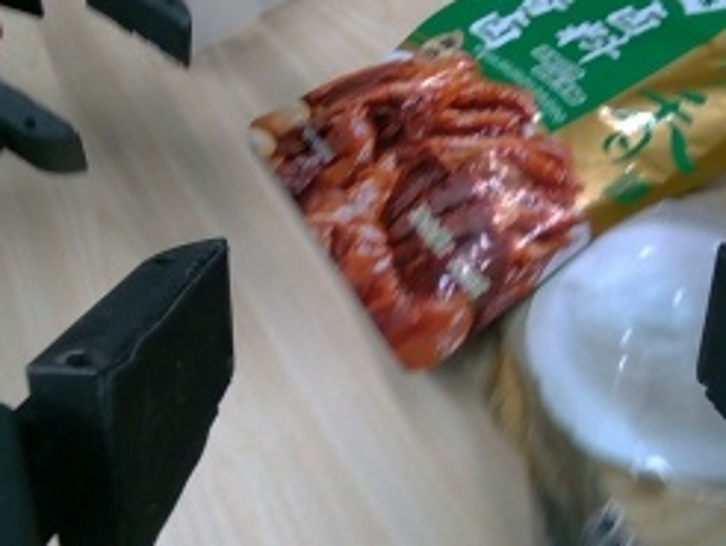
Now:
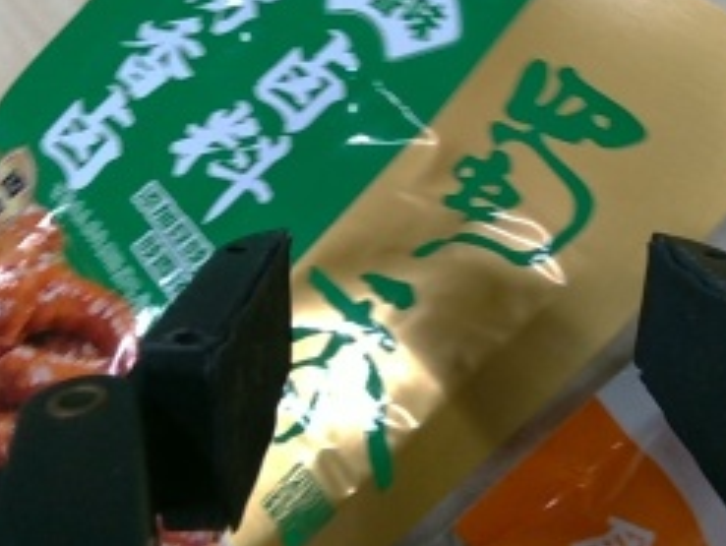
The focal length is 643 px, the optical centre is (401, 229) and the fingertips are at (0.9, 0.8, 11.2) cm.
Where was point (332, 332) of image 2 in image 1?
[654, 113]
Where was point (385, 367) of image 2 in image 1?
[685, 128]
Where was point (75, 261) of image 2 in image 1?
[489, 75]
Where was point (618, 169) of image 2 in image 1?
out of view
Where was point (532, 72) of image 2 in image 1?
out of view
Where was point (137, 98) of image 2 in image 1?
[531, 15]
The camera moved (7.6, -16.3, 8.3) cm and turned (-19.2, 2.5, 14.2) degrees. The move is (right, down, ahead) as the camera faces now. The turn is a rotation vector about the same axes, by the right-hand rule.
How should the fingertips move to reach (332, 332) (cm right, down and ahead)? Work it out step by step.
In image 1: (654, 113)
Lens distortion: small
With the camera's turn undone = (654, 113) rotated by (19.2, -2.5, -14.2) degrees = (587, -194)
Parallax in y = -194 − 332 = -526 px
Pixels from centre = -194 − 229 = -423 px
Depth = (focal length × move down − pixels from centre × move ahead) / parallax = (643 × (-16.3) − (-423) × 8.3) / (-526) = (-10480.9 − (-3510.9)) / (-526) = -6970 / (-526) = 13.3 cm
Right of the camera = (x − centre x) × depth / focal length = (332 − 401) × 13.3 / 643 = -1.4 cm
Down from the camera = (y − centre y) × depth / focal length = (332 − 229) × 13.3 / 643 = 2.1 cm
Offset = (right, down, depth) − fingertips = (-1.4, 2.1, 13.3) − (0.9, 0.8, 11.2) = (-2.3, 1.3, 2.1) cm
Would closing now pinch that exact spot? no
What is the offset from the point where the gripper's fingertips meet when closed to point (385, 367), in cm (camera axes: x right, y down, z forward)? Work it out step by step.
In image 1: (685, 128)
Lens distortion: small
With the camera's turn undone = (685, 128) rotated by (19.2, -2.5, -14.2) degrees = (623, -184)
Parallax in y = -184 − 367 = -551 px
Pixels from centre = -184 − 229 = -413 px
Depth = (focal length × move down − pixels from centre × move ahead) / parallax = (643 × (-16.3) − (-413) × 8.3) / (-551) = (-10480.9 − (-3427.9)) / (-551) = -7053 / (-551) = 12.8 cm
Right of the camera = (x − centre x) × depth / focal length = (385 − 401) × 12.8 / 643 = -0.3 cm
Down from the camera = (y − centre y) × depth / focal length = (367 − 229) × 12.8 / 643 = 2.7 cm
Offset = (right, down, depth) − fingertips = (-0.3, 2.7, 12.8) − (0.9, 0.8, 11.2) = (-1.2, 1.9, 1.6) cm
Would closing now pinch that exact spot? no
